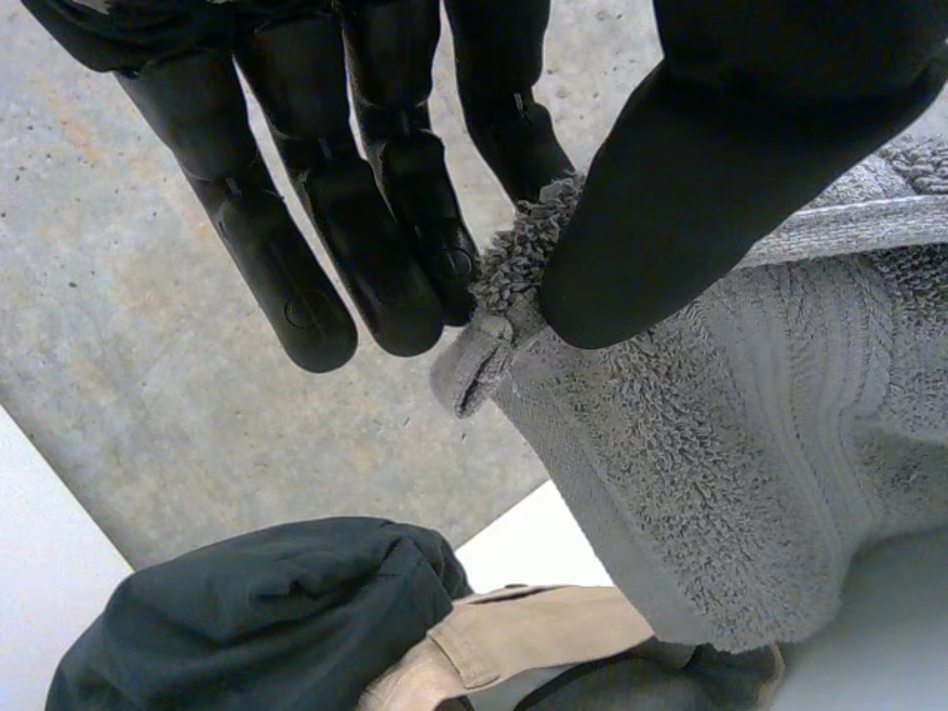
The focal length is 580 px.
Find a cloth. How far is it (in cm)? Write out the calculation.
Pixel: (282, 618)
Edges: (102, 614), (448, 614)
Apparent size = 448 − 102 = 346 px
True size ≈ 15.4 cm
Depth = focal length × true size / apparent size = 580 × 15.4 / 346 = 25.8 cm
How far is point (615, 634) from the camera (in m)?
0.254
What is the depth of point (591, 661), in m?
0.264
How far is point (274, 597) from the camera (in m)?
0.234
